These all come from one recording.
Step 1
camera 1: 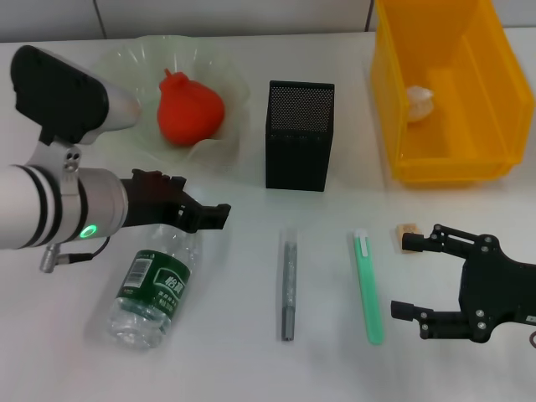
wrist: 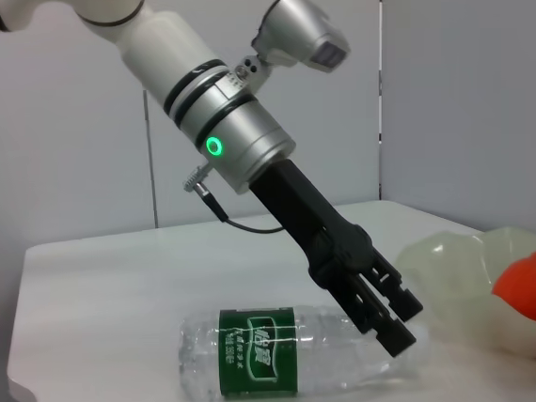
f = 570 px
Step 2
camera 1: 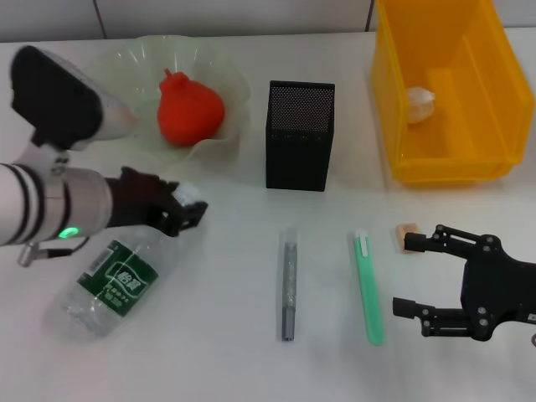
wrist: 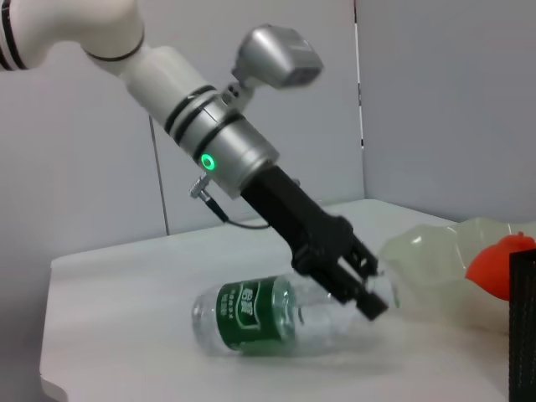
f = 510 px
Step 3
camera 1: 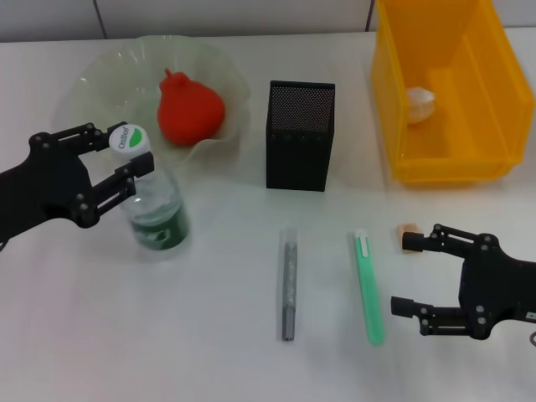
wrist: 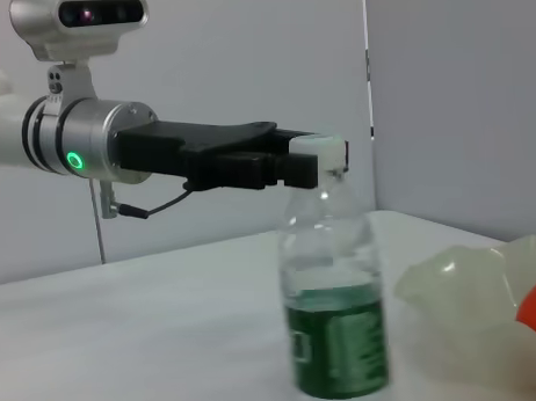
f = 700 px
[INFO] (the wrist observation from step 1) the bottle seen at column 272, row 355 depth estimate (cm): 39
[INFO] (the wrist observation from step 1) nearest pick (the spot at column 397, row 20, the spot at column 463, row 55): spot at column 463, row 55
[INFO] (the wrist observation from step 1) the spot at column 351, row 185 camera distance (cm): 103
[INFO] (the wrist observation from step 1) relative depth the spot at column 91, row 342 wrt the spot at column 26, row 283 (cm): -16
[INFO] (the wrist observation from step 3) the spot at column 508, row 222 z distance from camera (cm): 82
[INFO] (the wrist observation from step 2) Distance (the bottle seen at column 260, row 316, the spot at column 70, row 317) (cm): 28
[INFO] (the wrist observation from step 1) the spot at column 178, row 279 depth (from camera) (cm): 67
